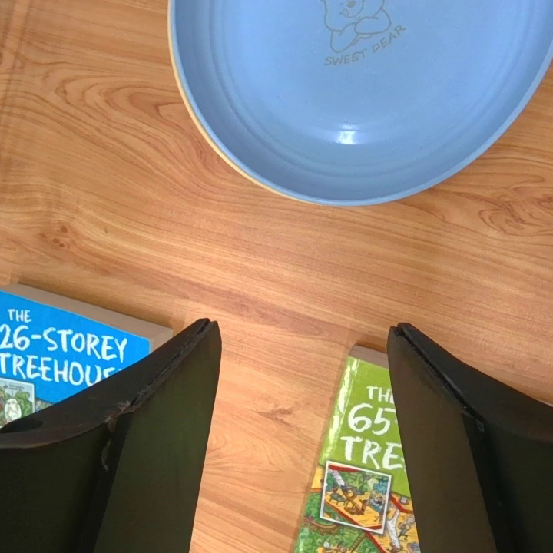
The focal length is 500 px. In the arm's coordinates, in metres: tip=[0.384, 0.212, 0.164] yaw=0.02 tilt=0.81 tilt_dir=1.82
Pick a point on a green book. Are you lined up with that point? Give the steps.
Green book: at (357, 521)
Where the gripper would land if lowered straight down: (362, 277)
Error right in the image ≈ 0.000 m
Error up in the image ≈ -0.142 m
Image right, in the arm's axes = (cos(yaw), sin(yaw)) = (cos(0.02), sin(0.02)) = (1.000, 0.020)
Image up, in the arm's axes = (-sin(yaw), cos(yaw)) = (-0.020, 1.000)
Move = error right × image right + error up × image up = 0.000 × (1.000, 0.020) + (-0.142) × (-0.020, 1.000) = (0.003, -0.142) m
New position = tip + move = (0.384, 0.212) + (0.003, -0.142) = (0.387, 0.070) m
Length of the move = √(0.003² + (-0.142)²) = 0.142 m
Lined up (within 0.02 m)? 0.142 ≥ 0.02, so no
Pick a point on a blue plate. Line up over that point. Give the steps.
Blue plate: at (354, 94)
Where the gripper would land if lowered straight down: (362, 277)
Error right in the image ≈ -0.003 m
Error up in the image ≈ 0.103 m
Image right, in the arm's axes = (cos(yaw), sin(yaw)) = (cos(0.02), sin(0.02)) = (1.000, 0.020)
Image up, in the arm's axes = (-sin(yaw), cos(yaw)) = (-0.020, 1.000)
Move = error right × image right + error up × image up = -0.003 × (1.000, 0.020) + 0.103 × (-0.020, 1.000) = (-0.005, 0.103) m
New position = tip + move = (0.384, 0.212) + (-0.005, 0.103) = (0.379, 0.315) m
Length of the move = √((-0.005)² + 0.103²) = 0.103 m
Lined up before the move (within 0.02 m)? 0.103 ≥ 0.02, so no
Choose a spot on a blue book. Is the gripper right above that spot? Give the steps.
Blue book: at (67, 342)
Where the gripper would land if lowered straight down: (362, 277)
Error right in the image ≈ -0.194 m
Error up in the image ≈ -0.045 m
Image right, in the arm's axes = (cos(yaw), sin(yaw)) = (cos(0.02), sin(0.02)) = (1.000, 0.020)
Image up, in the arm's axes = (-sin(yaw), cos(yaw)) = (-0.020, 1.000)
Move = error right × image right + error up × image up = -0.194 × (1.000, 0.020) + (-0.045) × (-0.020, 1.000) = (-0.193, -0.049) m
New position = tip + move = (0.384, 0.212) + (-0.193, -0.049) = (0.191, 0.163) m
Length of the move = √((-0.193)² + (-0.049)²) = 0.199 m
Lined up (within 0.02 m)? 0.199 ≥ 0.02, so no
